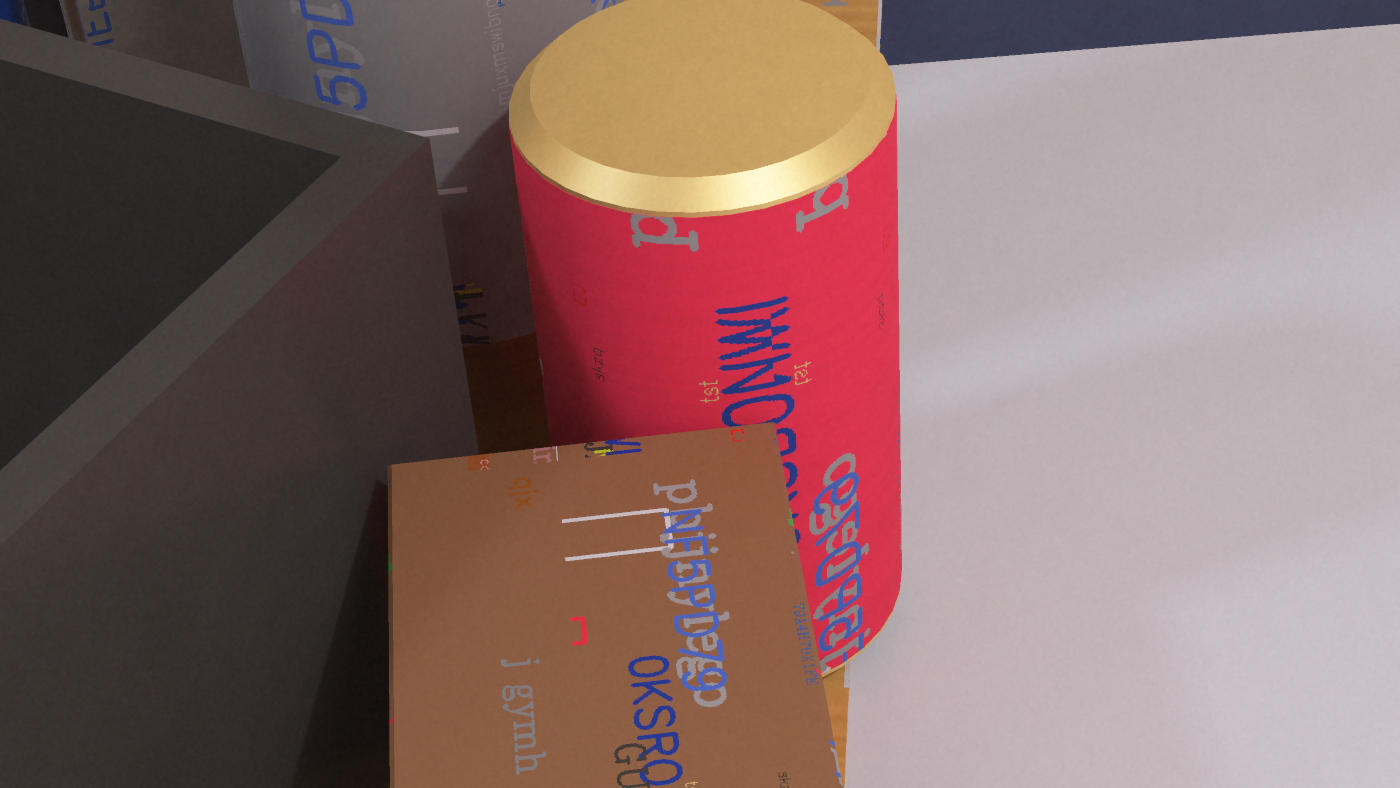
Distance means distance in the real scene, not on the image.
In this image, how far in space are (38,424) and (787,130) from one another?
0.189 meters

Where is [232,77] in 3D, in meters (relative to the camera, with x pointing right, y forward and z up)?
(-0.104, 0.555, 0.070)

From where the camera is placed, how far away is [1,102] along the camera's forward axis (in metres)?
0.453

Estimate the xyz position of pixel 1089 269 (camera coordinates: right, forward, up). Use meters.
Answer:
(0.090, 0.578, 0.029)

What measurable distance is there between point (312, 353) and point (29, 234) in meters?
0.097

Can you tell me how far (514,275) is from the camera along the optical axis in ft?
1.623

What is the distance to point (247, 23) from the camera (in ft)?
1.556

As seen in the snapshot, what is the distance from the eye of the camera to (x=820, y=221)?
1.345 feet

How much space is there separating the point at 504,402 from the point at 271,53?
88mm

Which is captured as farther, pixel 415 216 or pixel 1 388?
pixel 1 388

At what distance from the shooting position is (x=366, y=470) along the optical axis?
0.430 m

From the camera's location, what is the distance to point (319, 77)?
466mm

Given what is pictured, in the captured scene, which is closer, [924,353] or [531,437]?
[531,437]

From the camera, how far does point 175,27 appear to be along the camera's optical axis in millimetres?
543

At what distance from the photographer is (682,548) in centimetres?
40.7

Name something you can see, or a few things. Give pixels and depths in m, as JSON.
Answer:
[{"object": "can", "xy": [728, 261], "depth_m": 0.408}]

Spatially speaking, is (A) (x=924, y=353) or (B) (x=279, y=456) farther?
(A) (x=924, y=353)

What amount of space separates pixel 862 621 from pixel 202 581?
137 millimetres
